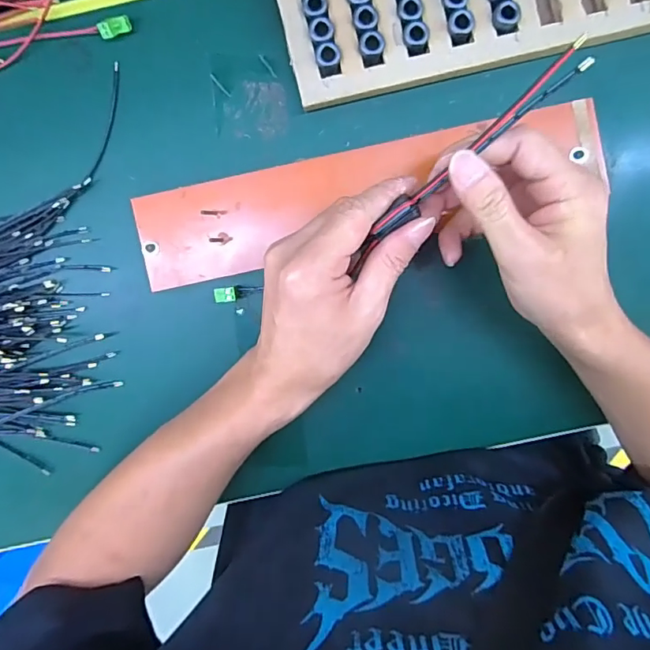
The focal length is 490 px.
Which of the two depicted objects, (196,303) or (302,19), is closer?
(302,19)

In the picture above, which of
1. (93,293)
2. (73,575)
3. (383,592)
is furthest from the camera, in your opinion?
(93,293)

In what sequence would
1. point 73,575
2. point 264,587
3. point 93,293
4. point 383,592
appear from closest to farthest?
point 383,592
point 264,587
point 73,575
point 93,293

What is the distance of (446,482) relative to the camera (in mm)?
353

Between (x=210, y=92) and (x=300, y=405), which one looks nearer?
(x=300, y=405)

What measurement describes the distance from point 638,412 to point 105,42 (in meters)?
0.451

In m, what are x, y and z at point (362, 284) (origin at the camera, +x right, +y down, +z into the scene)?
(0.022, -0.026, 0.286)

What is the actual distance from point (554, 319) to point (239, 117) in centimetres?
26.1

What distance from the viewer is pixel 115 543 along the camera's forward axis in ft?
1.106

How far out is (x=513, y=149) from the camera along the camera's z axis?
0.835ft

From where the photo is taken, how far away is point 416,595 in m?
0.262

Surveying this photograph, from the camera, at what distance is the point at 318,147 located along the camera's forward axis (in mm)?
360

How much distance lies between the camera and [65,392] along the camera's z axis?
0.392 m

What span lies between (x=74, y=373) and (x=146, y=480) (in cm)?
11.8

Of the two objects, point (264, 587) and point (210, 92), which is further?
point (210, 92)

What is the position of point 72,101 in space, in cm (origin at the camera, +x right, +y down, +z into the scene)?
(-19.2, -17.2, 35.4)

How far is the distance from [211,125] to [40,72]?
0.135m

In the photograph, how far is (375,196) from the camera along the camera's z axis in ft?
0.899

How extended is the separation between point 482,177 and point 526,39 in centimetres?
14.4

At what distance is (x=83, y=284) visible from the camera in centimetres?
38.0

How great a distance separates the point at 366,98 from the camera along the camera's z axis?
1.092 ft

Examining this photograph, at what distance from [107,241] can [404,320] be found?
0.237m

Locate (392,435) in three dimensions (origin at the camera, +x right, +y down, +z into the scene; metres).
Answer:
(0.053, 0.081, 0.395)
